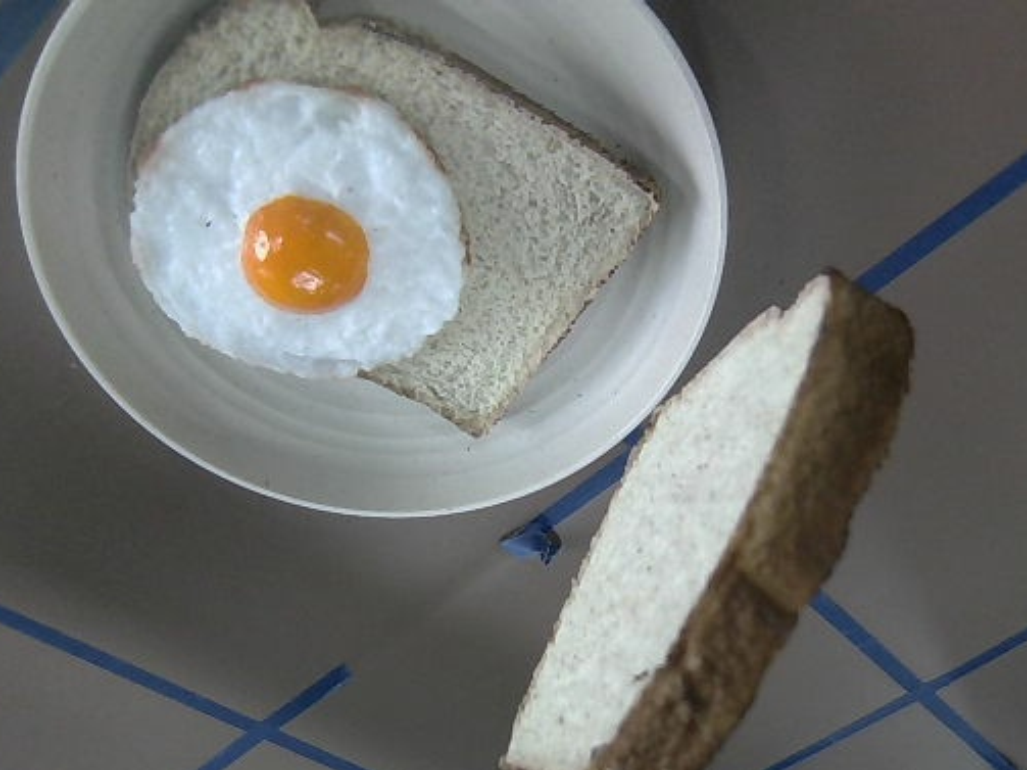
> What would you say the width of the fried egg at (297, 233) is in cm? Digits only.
9.1
